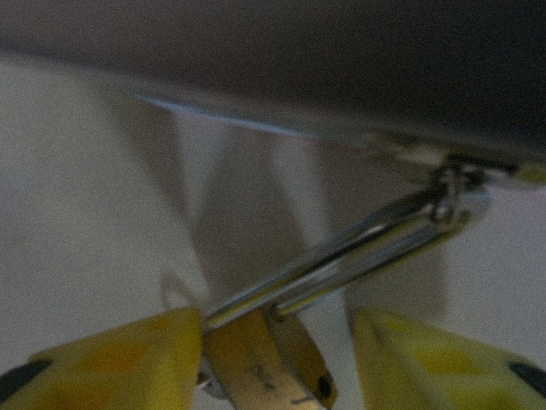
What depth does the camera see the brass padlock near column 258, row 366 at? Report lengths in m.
0.085 meters.

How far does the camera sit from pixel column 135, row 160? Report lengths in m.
0.109 meters.

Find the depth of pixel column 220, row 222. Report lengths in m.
0.102 meters.

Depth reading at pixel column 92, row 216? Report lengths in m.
0.115 meters.

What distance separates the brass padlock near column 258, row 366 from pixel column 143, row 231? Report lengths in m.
0.054 meters.

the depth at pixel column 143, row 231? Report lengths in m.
0.110 meters.

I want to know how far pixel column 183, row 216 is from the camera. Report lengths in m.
0.105 meters.

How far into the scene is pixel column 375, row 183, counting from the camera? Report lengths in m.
0.090 meters.

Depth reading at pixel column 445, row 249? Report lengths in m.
0.086 meters.

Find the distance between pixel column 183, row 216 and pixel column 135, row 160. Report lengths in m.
0.024 meters.

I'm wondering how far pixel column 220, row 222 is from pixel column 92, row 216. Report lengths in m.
0.046 meters.

